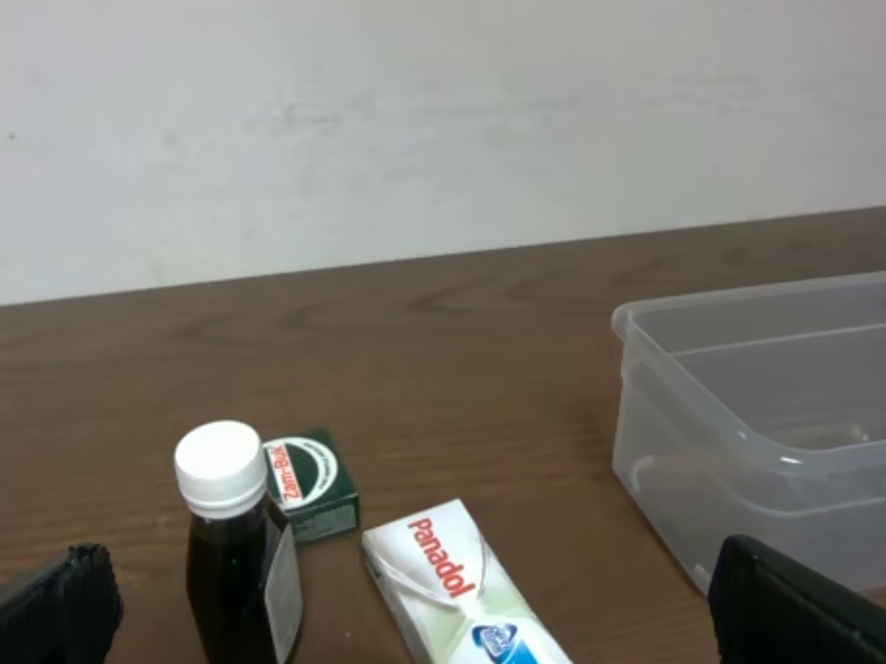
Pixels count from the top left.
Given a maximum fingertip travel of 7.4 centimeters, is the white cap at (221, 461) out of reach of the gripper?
Yep.

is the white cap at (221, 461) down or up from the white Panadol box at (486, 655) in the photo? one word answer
Up.

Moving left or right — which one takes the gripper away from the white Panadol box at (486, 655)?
Left.

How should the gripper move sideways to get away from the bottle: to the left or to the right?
Right.

